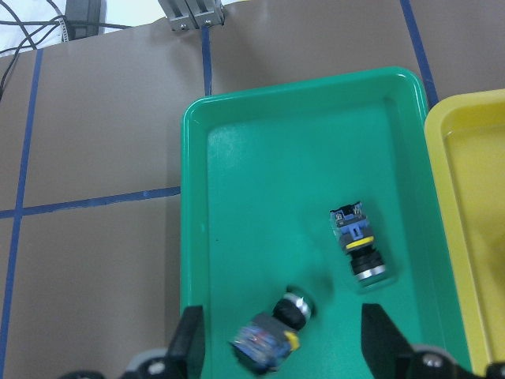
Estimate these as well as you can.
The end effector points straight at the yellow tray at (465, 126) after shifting 19.7 cm right and 9.7 cm up.
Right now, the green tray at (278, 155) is 25.4 cm from the gripper tips.
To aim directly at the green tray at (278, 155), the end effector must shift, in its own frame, up.
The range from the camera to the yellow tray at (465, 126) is 36.2 cm.
